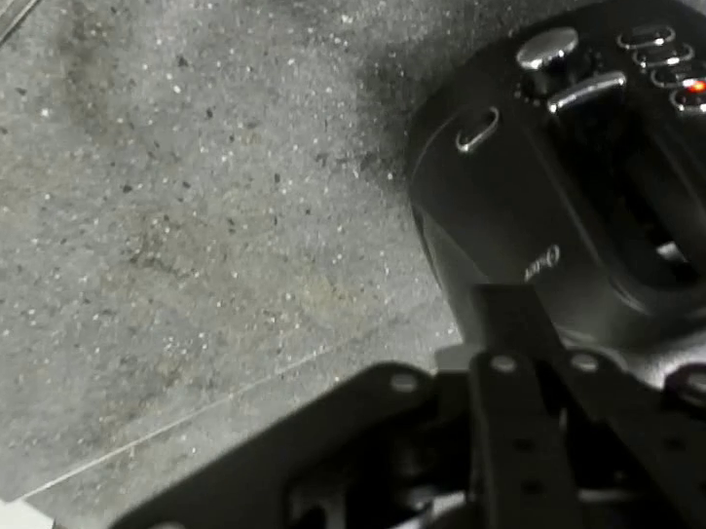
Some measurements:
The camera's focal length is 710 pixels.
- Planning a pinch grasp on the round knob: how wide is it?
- 2.0 cm
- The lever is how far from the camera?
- 26.7 cm
